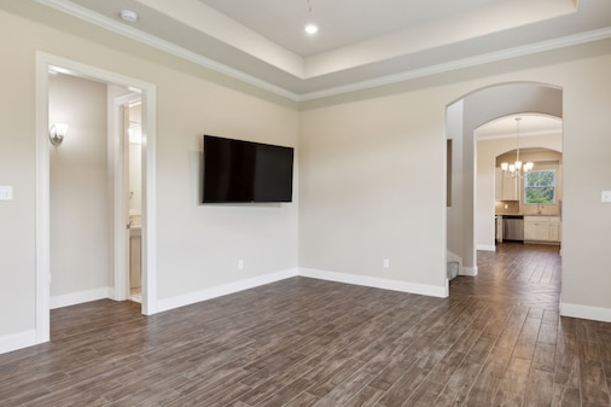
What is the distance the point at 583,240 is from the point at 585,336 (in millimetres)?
991

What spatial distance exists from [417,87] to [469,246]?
2832 millimetres

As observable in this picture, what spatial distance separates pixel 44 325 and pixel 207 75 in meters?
3.11

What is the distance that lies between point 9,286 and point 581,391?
14.1 feet

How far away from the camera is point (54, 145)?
4.43m

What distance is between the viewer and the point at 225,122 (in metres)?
4.77

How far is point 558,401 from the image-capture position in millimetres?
2088

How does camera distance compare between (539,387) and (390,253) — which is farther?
(390,253)

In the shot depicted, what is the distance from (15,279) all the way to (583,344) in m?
4.79

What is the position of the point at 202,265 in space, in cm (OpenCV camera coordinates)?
(-124, 75, 448)

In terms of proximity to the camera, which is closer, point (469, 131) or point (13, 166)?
point (13, 166)

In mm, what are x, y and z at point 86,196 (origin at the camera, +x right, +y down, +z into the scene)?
(-2703, -88, 4684)

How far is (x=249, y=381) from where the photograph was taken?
8.24 ft

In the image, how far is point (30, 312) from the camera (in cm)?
319

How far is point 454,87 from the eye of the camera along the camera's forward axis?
4323mm

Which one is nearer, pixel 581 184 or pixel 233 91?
pixel 581 184

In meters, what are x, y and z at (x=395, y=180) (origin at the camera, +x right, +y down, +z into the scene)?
(1.25, -0.32, 4.85)

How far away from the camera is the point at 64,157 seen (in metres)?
4.50

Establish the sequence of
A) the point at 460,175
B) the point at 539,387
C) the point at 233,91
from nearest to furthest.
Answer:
the point at 539,387 < the point at 233,91 < the point at 460,175

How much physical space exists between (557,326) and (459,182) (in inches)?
118

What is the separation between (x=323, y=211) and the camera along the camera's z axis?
562 cm

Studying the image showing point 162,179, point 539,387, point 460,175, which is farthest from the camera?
point 460,175

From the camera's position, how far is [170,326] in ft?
11.9
